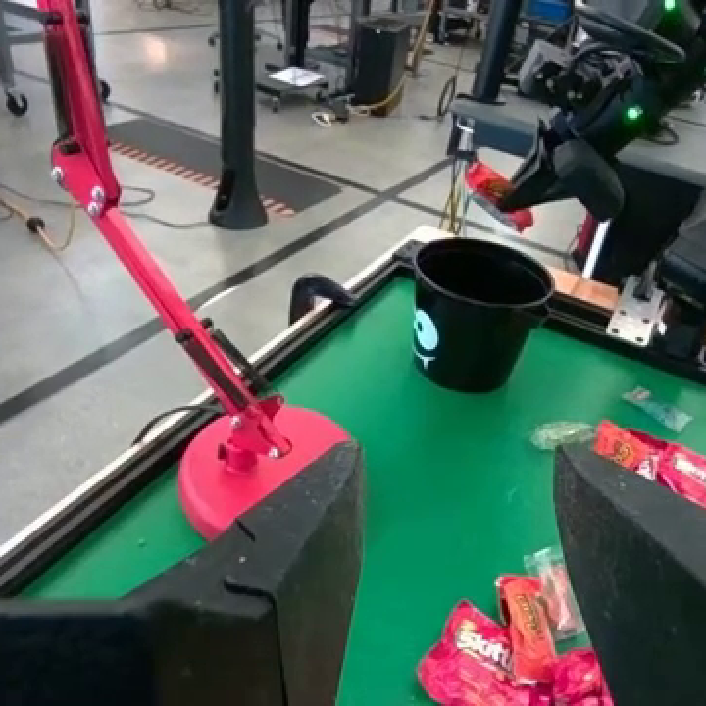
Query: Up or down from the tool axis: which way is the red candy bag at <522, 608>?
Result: Down
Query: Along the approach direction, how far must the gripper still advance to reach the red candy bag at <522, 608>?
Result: Approx. 258mm
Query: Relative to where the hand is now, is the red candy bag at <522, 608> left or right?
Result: Right
